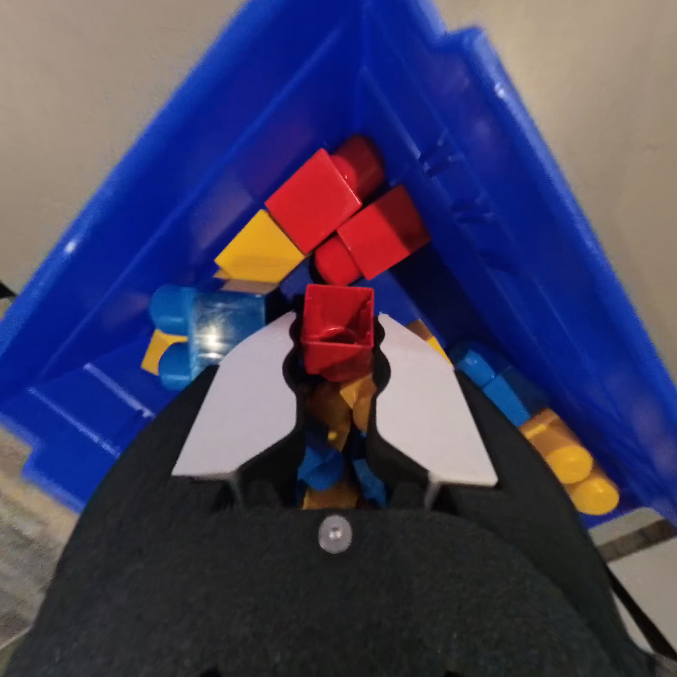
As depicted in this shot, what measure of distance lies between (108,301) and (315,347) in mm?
90

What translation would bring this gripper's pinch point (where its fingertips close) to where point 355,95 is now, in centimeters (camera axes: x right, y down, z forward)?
(0.8, -9.0, -2.7)

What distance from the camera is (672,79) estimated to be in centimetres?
14.3

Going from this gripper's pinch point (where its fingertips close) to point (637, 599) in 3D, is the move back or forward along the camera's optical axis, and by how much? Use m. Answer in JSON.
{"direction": "forward", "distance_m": 1.044}

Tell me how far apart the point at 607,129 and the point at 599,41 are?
0.040m

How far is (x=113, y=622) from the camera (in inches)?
1.56

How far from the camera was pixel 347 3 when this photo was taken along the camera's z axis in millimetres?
75

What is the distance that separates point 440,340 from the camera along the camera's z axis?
0.194 metres

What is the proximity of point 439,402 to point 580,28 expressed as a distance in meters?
0.199

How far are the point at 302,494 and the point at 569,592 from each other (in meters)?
0.152

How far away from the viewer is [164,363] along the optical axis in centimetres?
14.5

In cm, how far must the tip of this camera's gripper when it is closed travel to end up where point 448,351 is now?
9.5

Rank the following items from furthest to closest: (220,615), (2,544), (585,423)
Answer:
(2,544) → (585,423) → (220,615)

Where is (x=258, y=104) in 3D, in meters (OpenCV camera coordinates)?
(-0.024, -0.070, 0.085)

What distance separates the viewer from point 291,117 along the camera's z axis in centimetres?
10.1

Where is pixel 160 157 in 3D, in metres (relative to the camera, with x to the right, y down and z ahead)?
(-0.049, -0.050, 0.078)

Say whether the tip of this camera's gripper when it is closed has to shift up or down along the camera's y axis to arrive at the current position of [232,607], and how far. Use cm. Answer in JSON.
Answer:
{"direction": "down", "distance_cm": 4.9}

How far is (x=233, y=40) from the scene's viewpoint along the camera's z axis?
0.216ft

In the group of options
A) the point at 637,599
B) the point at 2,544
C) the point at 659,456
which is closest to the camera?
the point at 659,456

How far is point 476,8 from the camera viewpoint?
0.449 feet

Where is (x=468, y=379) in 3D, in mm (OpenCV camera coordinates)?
(41, 13, 90)

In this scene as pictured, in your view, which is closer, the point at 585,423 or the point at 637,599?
the point at 585,423

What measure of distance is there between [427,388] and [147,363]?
0.547 ft

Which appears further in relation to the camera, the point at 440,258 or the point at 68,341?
the point at 440,258

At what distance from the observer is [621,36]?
138 millimetres

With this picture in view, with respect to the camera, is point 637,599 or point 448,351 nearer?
point 448,351

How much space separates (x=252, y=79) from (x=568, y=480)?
0.745ft
